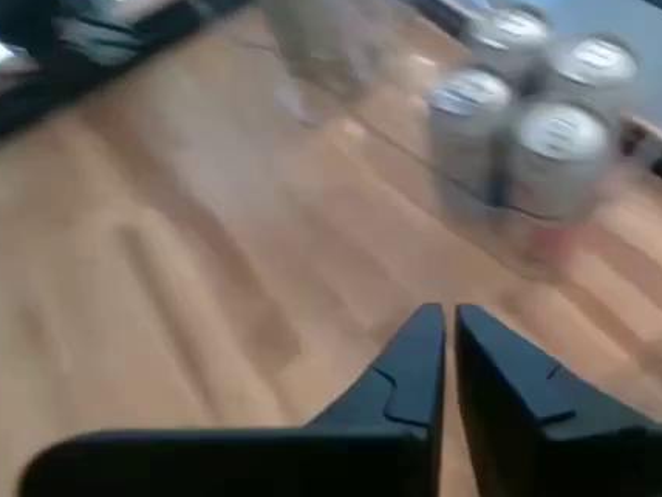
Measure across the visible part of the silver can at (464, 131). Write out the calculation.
Real size ≈ 8.1 cm
Edges: (455, 181), (476, 68)
Apparent size = √((476 - 455)² + (181 - 68)²) = 115 px
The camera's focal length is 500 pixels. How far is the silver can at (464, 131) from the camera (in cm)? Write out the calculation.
Distance = focal length · real size / apparent size = 500 · 8.1 / 115 = 35.2 cm
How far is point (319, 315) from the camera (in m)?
0.405
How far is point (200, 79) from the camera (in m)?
0.577
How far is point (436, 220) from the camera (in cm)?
43.5
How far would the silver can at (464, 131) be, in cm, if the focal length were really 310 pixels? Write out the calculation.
Distance = focal length · real size / apparent size = 310 · 8.1 / 115 = 21.8 cm
